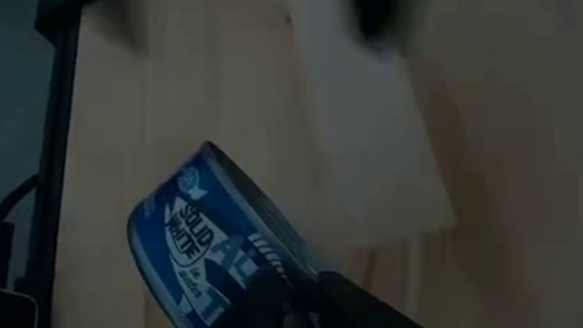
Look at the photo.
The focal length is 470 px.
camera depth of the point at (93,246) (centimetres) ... 23.6
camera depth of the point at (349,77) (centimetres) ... 23.3
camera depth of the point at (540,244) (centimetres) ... 17.0
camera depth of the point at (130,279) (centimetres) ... 21.9
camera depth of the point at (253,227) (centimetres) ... 11.4
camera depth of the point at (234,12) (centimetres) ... 28.4
